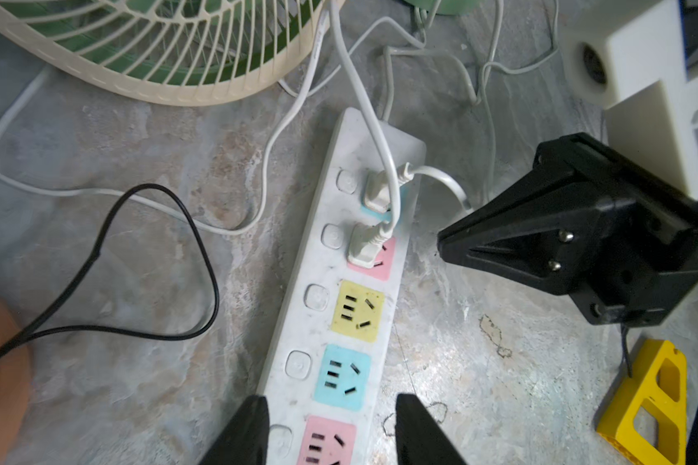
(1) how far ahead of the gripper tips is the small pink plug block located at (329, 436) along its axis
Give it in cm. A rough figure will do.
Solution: 4 cm
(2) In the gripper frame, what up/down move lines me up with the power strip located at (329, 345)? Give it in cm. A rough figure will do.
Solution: down: 5 cm
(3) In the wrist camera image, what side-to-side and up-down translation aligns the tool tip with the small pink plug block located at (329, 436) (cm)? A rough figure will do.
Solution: left: 0 cm and down: 9 cm
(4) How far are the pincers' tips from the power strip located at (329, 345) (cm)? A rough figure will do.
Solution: 9 cm
